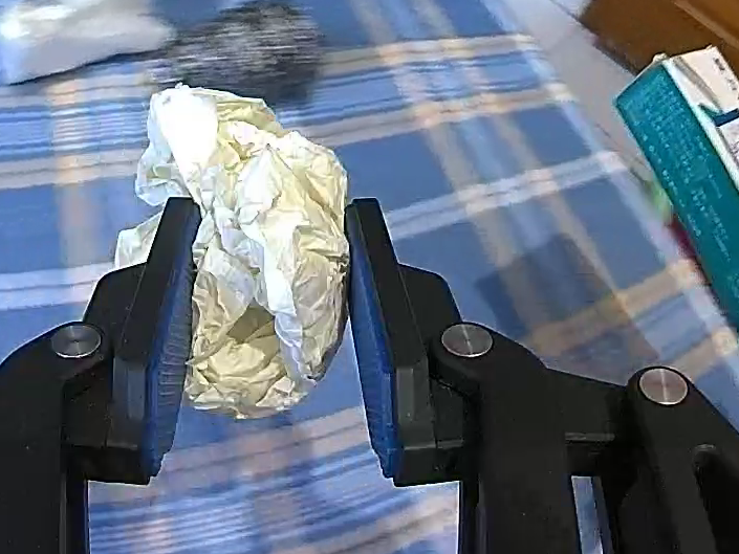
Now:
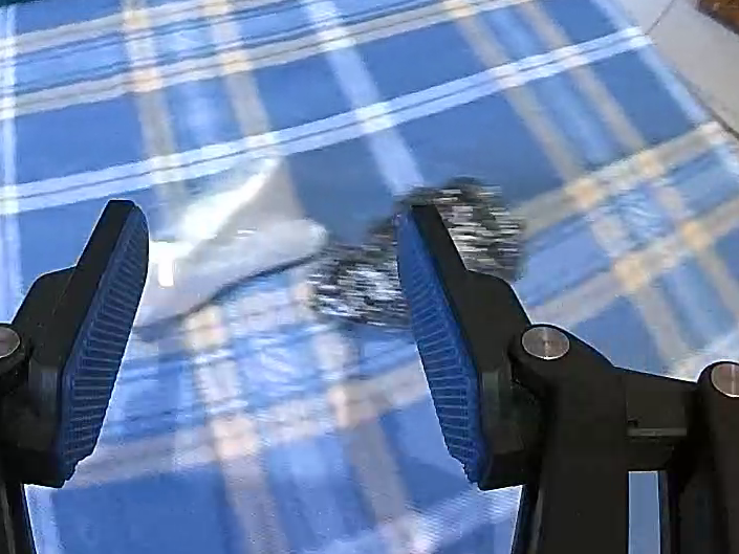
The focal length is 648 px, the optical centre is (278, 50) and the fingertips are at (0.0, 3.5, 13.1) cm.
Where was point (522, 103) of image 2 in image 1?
out of view
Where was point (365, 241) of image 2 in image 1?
[197, 26]
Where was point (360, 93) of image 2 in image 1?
out of view
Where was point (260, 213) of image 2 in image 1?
[117, 7]
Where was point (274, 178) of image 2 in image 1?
out of view
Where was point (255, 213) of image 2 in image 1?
[113, 6]
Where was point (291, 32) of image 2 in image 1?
out of view
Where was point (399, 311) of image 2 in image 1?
[214, 75]
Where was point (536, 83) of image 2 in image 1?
out of view
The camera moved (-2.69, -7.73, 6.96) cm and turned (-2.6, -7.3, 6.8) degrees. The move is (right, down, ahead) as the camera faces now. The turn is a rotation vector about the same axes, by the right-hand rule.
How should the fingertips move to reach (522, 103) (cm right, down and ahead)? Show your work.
Match in image 1: out of view, so can't triangulate
Depth ≈ 26.7 cm
Right of the camera ≈ 10.6 cm
Down from the camera ≈ 2.3 cm
From the fingertips = (right, down, depth) - fingertips = (10.6, 2.3, 26.7) - (0.0, 3.5, 13.1) = (10.6, -1.2, 13.6) cm
Between the fingers? no
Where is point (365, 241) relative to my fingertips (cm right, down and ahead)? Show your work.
Match in image 1: (197, 26)
Lens distortion: small
Without the rotation = (197, 26) rotated by (2.6, 7.3, -6.8) degrees = (276, 2)
Disparity in y = 2 - 241 = -239 px
Pixels from centre = 2 - 50 = -48 px
Depth = (focal length · move down - pixels from centre · move ahead) / disparity = (648 · (-7.73) - (-48) · 6.96) / (-239) = (-5009.04 - (-334.08)) / (-239) = -4674.96 / (-239) = 19.6 cm
Right of the camera ≈ 2.7 cm
Down from the camera ≈ 6.0 cm
From the fingertips = (right, down, depth) - fingertips = (2.7, 6.0, 19.6) - (0.0, 3.5, 13.1) = (2.7, 2.5, 6.5) cm
Between the fingers? no
